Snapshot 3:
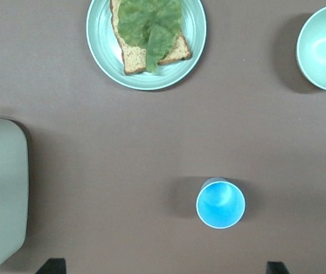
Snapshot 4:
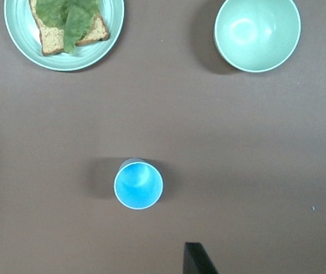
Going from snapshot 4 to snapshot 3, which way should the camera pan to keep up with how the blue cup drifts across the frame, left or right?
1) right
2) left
1

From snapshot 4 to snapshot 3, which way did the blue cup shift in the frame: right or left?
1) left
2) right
2

